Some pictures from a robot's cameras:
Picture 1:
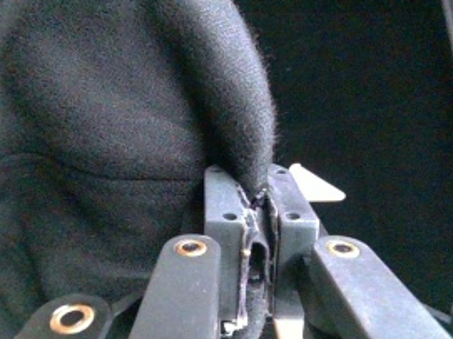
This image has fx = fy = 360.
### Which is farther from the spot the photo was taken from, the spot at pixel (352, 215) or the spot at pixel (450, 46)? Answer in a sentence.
The spot at pixel (352, 215) is the farther one.

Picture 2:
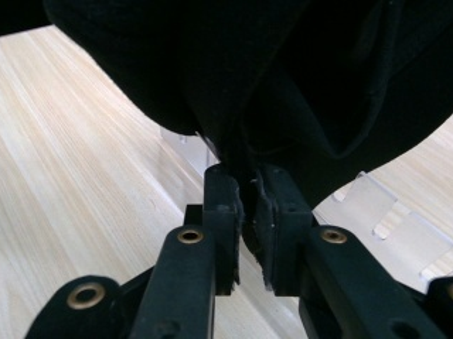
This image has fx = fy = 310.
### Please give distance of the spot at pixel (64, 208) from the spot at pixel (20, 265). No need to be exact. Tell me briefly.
Best guess: 50 mm.

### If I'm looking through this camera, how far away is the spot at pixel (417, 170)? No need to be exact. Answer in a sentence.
It's about 325 mm away.

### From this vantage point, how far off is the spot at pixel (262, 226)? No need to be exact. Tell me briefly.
About 88 mm.

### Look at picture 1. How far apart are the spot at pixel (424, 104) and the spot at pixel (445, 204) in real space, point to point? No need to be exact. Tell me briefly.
roughly 308 mm

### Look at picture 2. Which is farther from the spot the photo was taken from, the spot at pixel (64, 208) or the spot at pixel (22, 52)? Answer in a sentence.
The spot at pixel (22, 52) sits farther back.

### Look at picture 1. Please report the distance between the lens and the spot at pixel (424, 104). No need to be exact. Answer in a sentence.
The depth is 1090 mm.

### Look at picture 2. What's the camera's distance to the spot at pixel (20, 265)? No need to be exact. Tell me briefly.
About 209 mm.

